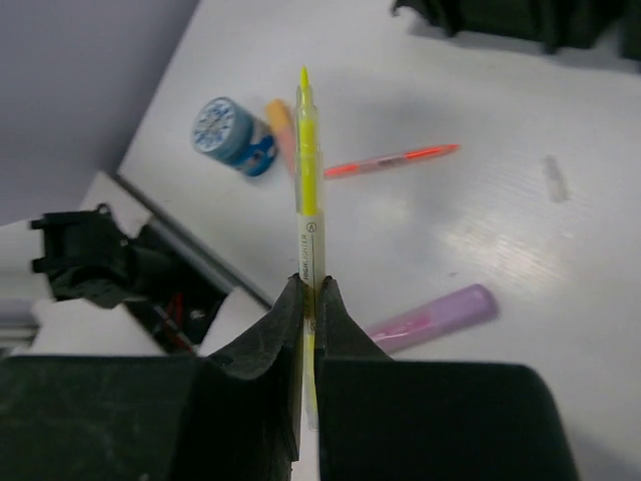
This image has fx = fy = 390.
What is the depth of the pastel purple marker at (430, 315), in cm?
29.8
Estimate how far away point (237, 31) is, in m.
0.54
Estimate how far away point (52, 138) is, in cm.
58.5
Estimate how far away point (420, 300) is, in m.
0.32
